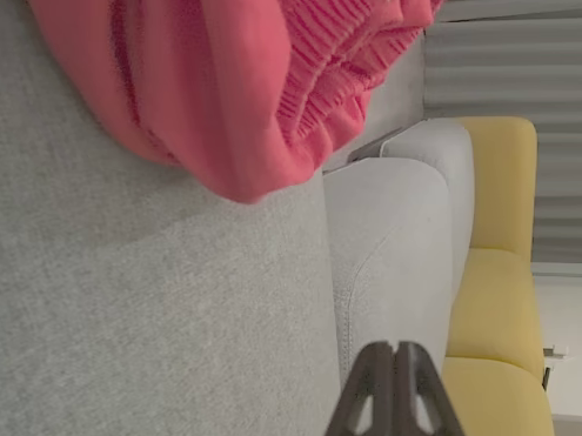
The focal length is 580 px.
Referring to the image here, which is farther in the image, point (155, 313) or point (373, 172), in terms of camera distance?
point (373, 172)

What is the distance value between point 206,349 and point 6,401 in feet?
0.301

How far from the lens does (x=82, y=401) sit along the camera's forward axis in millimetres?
166

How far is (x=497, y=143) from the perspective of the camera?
9.021 feet

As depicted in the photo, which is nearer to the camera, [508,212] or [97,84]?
[97,84]

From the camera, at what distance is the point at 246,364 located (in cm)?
26.1

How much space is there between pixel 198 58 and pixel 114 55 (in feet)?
0.073

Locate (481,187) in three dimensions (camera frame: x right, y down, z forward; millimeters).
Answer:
(926, -156, 2759)

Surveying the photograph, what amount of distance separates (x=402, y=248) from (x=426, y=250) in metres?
0.182

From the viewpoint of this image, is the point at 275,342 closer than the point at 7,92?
No

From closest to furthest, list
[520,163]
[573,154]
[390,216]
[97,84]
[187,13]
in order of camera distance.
[187,13]
[97,84]
[390,216]
[520,163]
[573,154]

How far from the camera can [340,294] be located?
62.7 cm

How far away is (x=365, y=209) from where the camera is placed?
88.3 cm

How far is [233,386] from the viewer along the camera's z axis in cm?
24.8

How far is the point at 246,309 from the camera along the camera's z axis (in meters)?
0.265

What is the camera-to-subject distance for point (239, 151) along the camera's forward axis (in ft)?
0.481

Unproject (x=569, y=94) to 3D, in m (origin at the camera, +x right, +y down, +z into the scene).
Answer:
(1.626, -0.736, 3.299)

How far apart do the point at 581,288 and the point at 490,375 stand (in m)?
1.817

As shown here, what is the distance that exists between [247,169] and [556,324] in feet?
9.137

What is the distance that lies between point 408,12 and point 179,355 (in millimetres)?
136

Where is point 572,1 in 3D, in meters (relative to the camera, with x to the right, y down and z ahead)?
(1.563, -1.215, 3.202)

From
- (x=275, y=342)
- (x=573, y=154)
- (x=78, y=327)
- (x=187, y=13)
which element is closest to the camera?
(x=187, y=13)

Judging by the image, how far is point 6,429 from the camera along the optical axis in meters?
0.143
